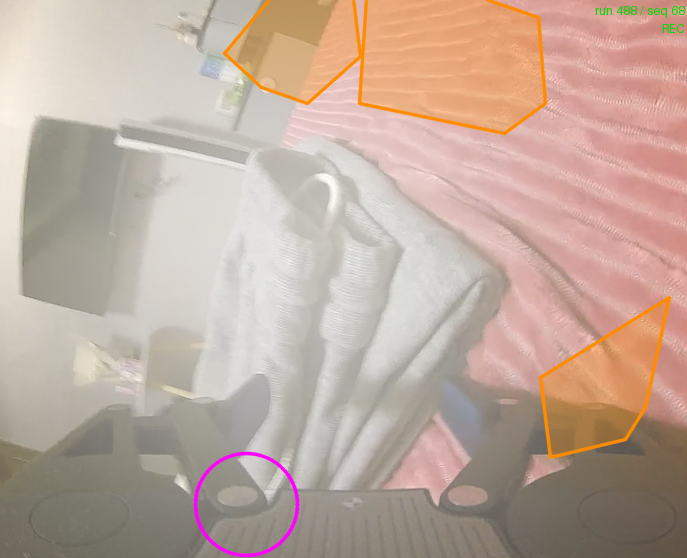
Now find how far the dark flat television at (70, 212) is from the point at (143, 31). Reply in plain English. The Euclidean distance from the point at (143, 31) to the dark flat television at (70, 212) measures 0.94 m.
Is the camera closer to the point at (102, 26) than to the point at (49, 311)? Yes
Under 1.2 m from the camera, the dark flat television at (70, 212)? No
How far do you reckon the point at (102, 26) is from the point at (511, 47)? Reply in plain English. The Euclidean distance from the point at (102, 26) to the point at (511, 47) measures 1.91 m.
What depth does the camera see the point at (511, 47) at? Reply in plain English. The camera is separated from the point at (511, 47) by 0.15 m.
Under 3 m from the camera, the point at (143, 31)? Yes
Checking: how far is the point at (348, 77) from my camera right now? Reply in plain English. The point at (348, 77) appears at a camera distance of 0.36 m.
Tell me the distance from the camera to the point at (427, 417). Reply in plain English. From the lens, the point at (427, 417) is about 0.16 m away.
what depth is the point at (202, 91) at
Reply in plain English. The point at (202, 91) is at a depth of 1.52 m.
